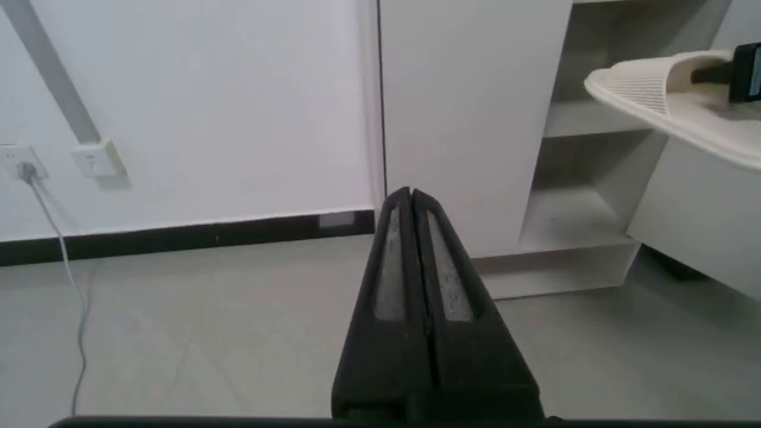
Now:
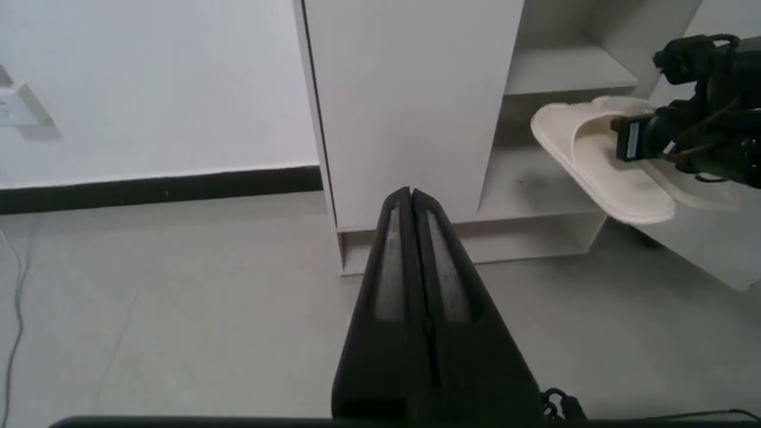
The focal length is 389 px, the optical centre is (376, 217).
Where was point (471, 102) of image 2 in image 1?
[516, 144]
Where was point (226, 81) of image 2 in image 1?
[285, 134]
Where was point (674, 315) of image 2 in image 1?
[713, 343]
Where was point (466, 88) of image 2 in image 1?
[512, 132]
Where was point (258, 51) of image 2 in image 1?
[315, 109]
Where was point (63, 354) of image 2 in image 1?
[125, 390]
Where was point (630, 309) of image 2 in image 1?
[669, 338]
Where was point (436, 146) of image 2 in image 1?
[485, 184]
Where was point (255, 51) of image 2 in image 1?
[312, 109]
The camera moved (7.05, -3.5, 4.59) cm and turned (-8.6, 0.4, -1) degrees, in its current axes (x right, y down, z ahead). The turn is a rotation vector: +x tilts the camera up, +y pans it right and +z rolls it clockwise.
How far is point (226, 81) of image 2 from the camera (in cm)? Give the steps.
Match in image 1: (285, 134)
Lens distortion: small
Corrected for the turn = (285, 134) rotated by (8.6, -0.4, 1) degrees = (280, 69)
Parallax in x = 280 − 226 = 54 px
Pixels from centre = 280 − 376 = -96 px
Depth = (focal length × move right − pixels from centre × move ahead) ÷ parallax = (389 × 7.05 − (-96) × 4.59) ÷ 54 = (2742.45 − (-440.64)) ÷ 54 = 3183.09 ÷ 54 = 58.9 cm
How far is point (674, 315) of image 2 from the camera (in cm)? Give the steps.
Match in image 1: (713, 343)
Lens distortion: too large to triangulate
Depth by eye ≈ 58.2 cm
